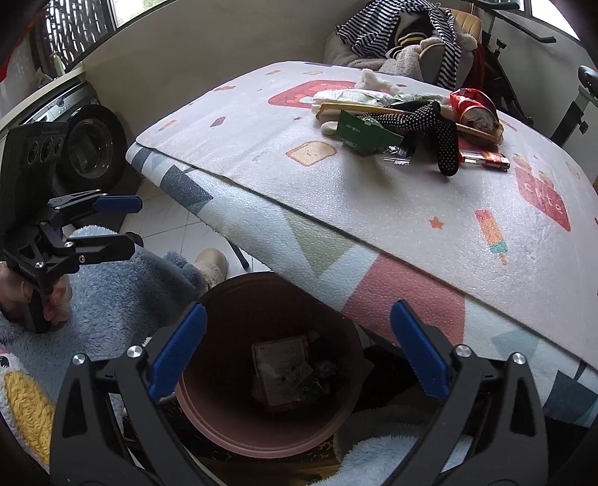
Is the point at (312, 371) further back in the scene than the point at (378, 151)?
yes

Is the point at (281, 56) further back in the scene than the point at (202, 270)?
yes

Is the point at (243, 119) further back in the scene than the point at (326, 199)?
yes

